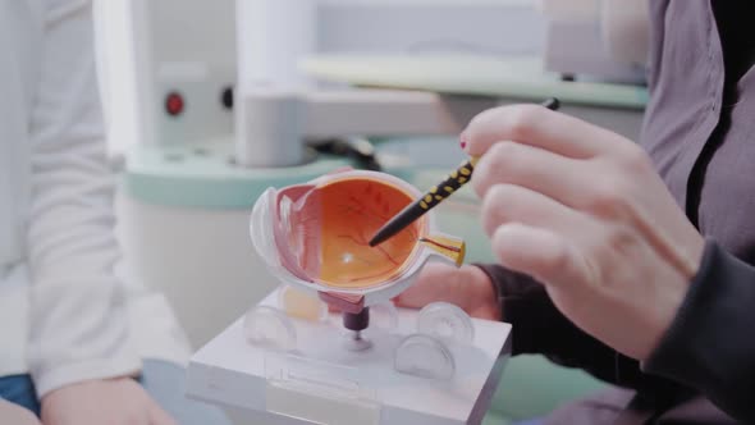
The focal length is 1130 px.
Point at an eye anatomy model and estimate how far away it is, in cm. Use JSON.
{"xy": [342, 237], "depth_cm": 57.3}
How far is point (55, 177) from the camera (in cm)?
71.4
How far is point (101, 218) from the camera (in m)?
0.721
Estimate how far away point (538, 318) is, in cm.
64.8
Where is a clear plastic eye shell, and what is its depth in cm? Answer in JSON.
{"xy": [445, 323], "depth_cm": 57.4}
